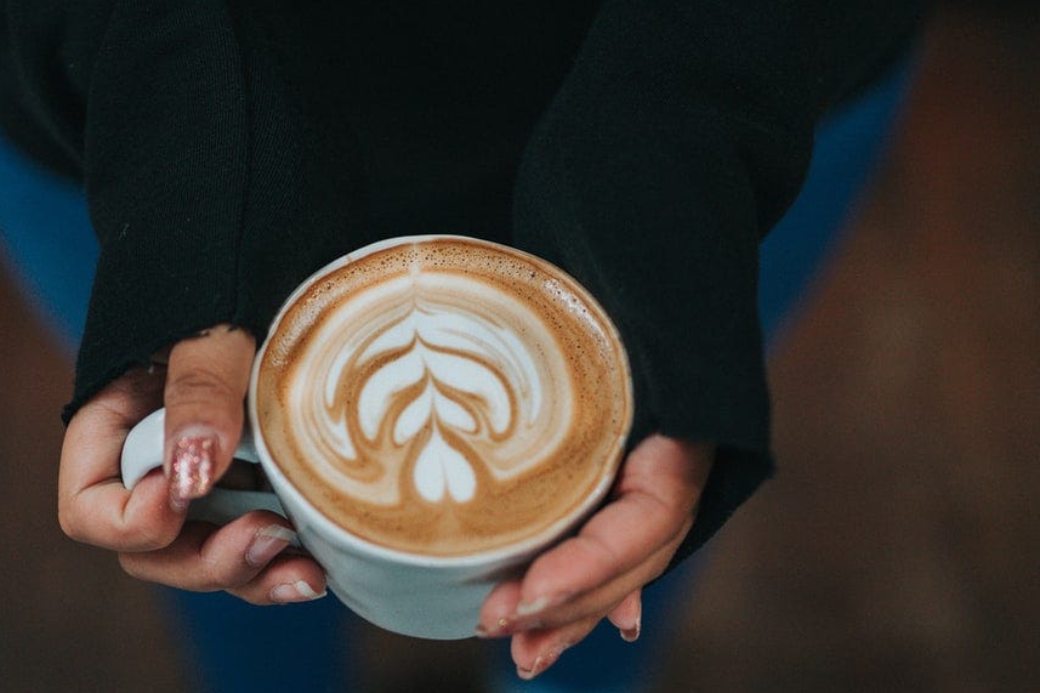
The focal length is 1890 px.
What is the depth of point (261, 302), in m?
0.486
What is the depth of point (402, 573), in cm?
44.8
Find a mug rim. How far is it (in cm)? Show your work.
Position in the image: (426, 558)
Opposite edges: (251, 373), (608, 482)
Span in the image = √((608 − 251)² + (482 − 373)²) = 373 px
True span ≈ 8.9 cm
Distance from the camera = focal length × true span / span in the image = 1890 × 8.9 / 373 = 45.1 cm
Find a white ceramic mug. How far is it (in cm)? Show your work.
Position in the image: (347, 552)
Opposite edges: (154, 414), (486, 596)
Span in the image = √((486 − 154)² + (596 − 414)²) = 379 px
True span ≈ 9.2 cm
Distance from the camera = focal length × true span / span in the image = 1890 × 9.2 / 379 = 45.9 cm
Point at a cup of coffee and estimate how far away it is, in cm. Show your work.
Position in the image: (428, 425)
Opposite edges: (214, 520), (614, 330)
Span in the image = √((614 − 214)² + (520 − 330)²) = 443 px
True span ≈ 11.3 cm
Distance from the camera = focal length × true span / span in the image = 1890 × 11.3 / 443 = 48.2 cm
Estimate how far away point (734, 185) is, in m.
0.500
